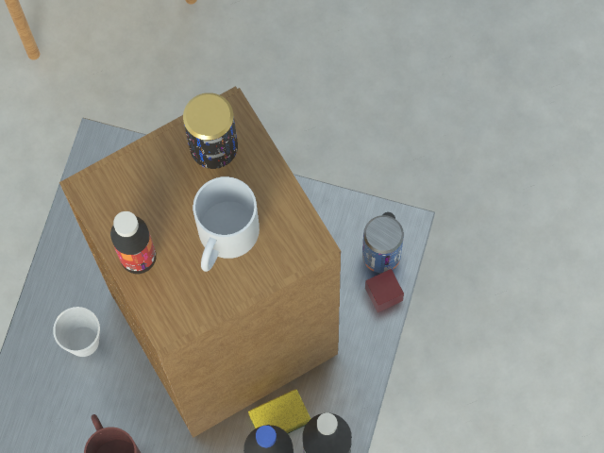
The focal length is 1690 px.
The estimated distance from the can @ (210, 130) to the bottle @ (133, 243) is 0.2 m.
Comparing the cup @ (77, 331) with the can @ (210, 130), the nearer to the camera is the can.
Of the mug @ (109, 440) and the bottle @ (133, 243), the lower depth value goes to the bottle.
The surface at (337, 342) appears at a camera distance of 2.7 m.
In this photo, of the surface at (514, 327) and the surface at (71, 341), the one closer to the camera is the surface at (71, 341).
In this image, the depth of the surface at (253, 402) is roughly 2.8 m.
